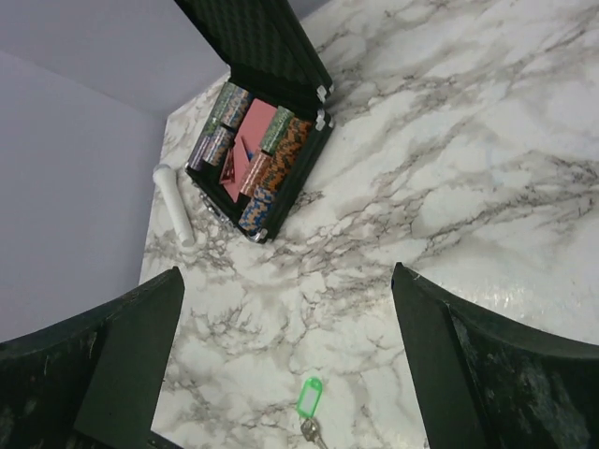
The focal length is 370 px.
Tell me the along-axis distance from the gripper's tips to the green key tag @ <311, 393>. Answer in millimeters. around 48 mm
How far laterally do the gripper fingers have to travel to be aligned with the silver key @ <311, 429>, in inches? right by 0.7 in
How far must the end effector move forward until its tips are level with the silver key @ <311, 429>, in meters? around 0.011 m
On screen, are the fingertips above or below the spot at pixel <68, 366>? above
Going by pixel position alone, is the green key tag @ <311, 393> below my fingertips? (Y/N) Y
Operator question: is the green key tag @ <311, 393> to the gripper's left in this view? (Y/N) N
